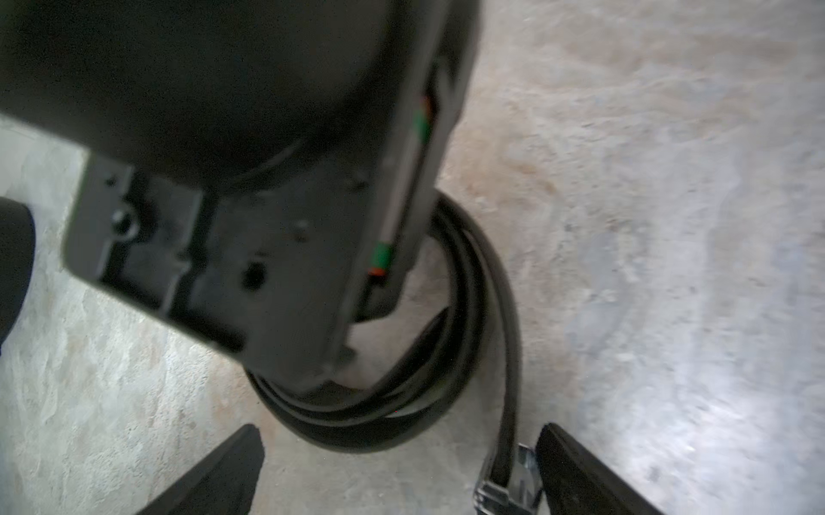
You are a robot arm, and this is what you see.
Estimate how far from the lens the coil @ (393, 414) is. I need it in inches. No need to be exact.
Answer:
5
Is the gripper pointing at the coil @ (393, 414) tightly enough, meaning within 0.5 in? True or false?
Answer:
False
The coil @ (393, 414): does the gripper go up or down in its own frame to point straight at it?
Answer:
down
